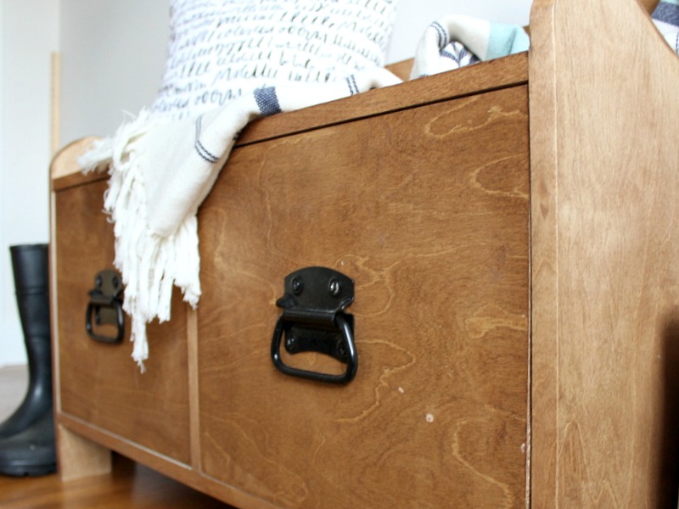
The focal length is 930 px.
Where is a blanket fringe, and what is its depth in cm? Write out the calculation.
Pixel: (137, 238)
Edge pixels: (117, 129), (143, 371)
Apparent size = √((143 - 117)² + (371 - 129)²) = 243 px
Real size ≈ 31.6 cm
Depth = focal length · real size / apparent size = 930 · 31.6 / 243 = 120.9 cm
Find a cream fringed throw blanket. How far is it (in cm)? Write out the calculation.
Pixel: (199, 156)
Edge pixels: (115, 244), (519, 27)
Apparent size = √((519 - 115)² + (244 - 27)²) = 459 px
Real size ≈ 58.1 cm
Depth = focal length · real size / apparent size = 930 · 58.1 / 459 = 117.7 cm
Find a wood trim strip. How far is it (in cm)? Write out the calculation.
Pixel: (394, 98)
Edge pixels: (238, 139), (526, 65)
Apparent size = √((526 - 238)² + (139 - 65)²) = 297 px
Real size ≈ 29.7 cm
Depth = focal length · real size / apparent size = 930 · 29.7 / 297 = 93.0 cm
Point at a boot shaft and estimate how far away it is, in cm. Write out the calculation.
Pixel: (32, 288)
Edge pixels: (28, 244), (28, 347)
Apparent size = 347 - 244 = 103 px
Real size ≈ 18.5 cm
Depth = focal length · real size / apparent size = 930 · 18.5 / 103 = 167.0 cm
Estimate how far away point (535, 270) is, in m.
0.835
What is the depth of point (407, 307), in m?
0.935
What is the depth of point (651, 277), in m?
0.923
